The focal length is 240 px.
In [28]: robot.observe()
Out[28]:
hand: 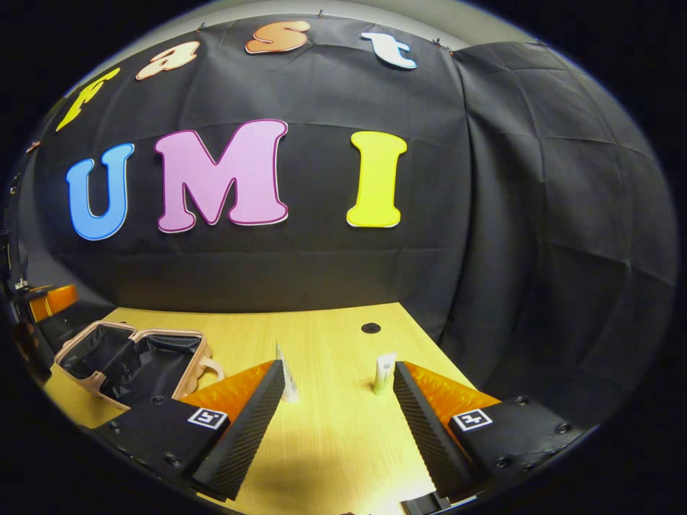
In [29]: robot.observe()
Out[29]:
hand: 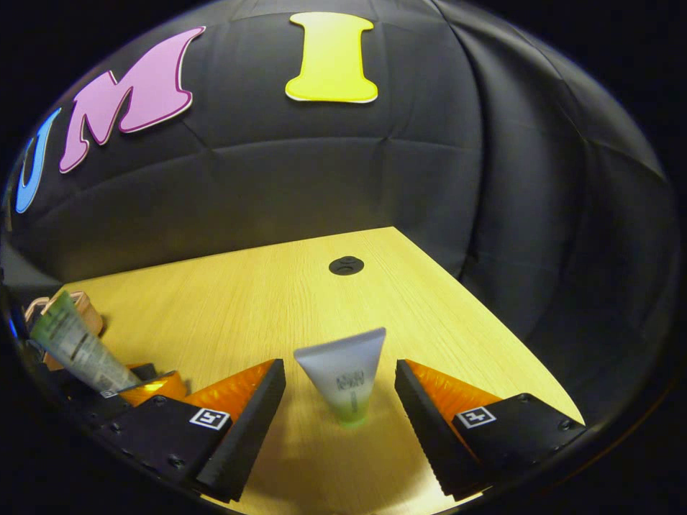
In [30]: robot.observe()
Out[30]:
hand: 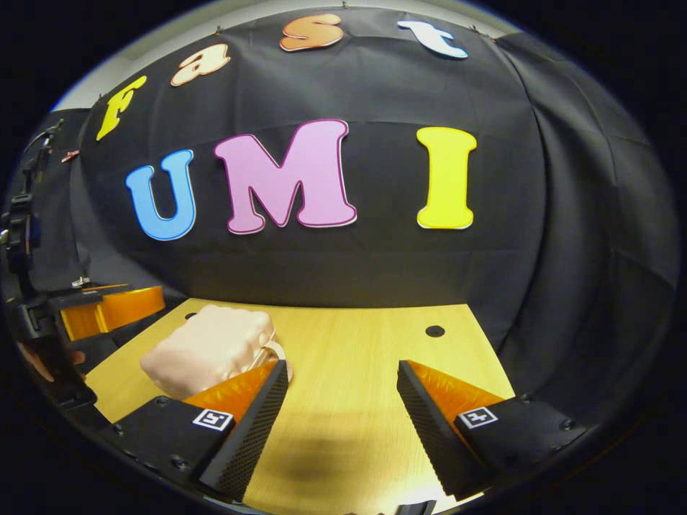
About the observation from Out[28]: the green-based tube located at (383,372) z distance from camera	35 cm
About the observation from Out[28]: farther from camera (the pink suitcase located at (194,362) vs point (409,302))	point (409,302)
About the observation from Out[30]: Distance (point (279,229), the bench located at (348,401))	49 cm
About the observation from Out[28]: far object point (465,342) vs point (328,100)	point (465,342)
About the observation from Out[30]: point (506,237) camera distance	56 cm
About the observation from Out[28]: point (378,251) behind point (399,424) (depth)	39 cm
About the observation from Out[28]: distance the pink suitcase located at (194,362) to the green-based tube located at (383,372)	37 cm
